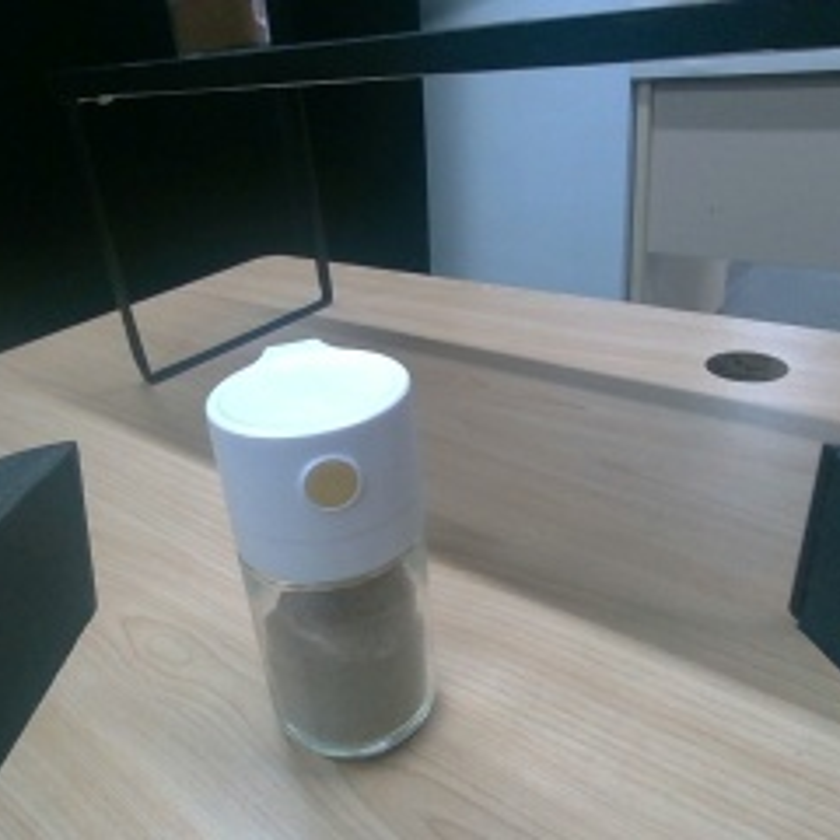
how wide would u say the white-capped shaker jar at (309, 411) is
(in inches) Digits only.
2.6
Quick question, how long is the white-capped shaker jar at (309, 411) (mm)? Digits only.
170
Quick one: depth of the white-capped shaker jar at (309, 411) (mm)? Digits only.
262
